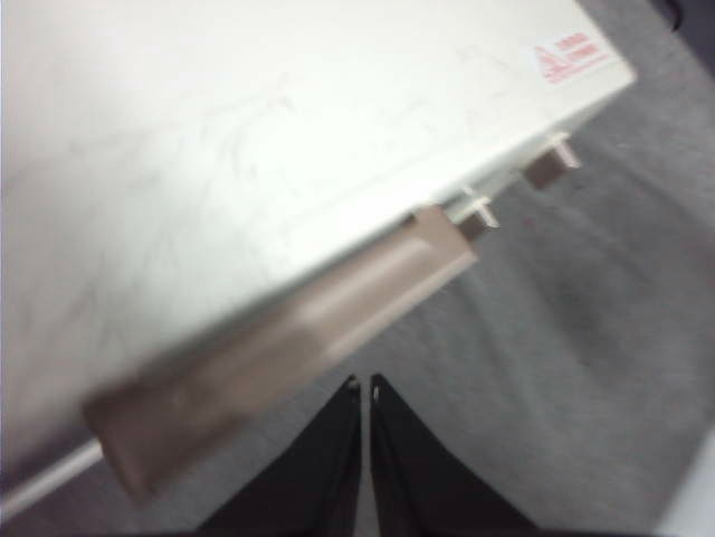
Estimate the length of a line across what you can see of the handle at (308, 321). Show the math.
Real size: about 13.4 cm
Endpoints: (107, 456), (453, 225)
Apparent size = sqrt((453 - 107)^2 + (456 - 225)^2) = 416 px
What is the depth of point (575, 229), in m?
0.50
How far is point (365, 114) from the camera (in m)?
0.18
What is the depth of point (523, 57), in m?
0.23
